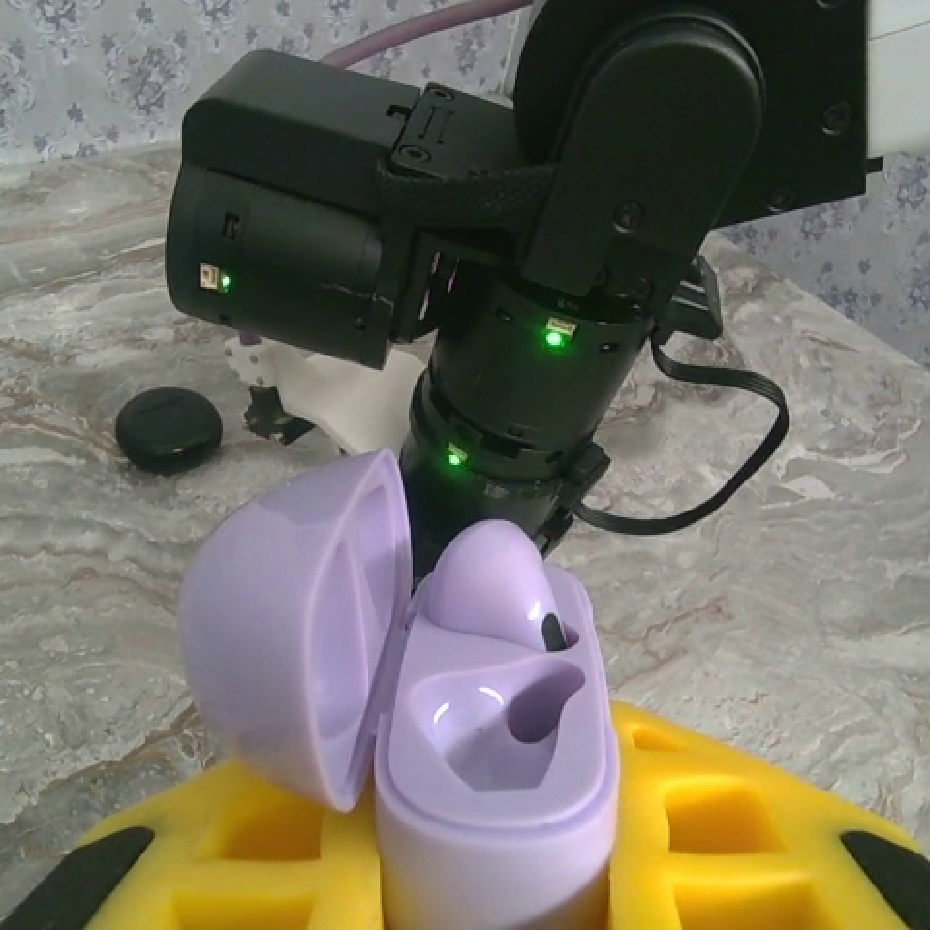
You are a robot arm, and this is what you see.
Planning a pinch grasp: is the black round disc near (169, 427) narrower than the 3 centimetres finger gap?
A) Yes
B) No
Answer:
B) No
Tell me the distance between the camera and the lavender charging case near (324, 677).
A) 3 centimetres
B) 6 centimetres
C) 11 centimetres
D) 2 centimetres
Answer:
B) 6 centimetres
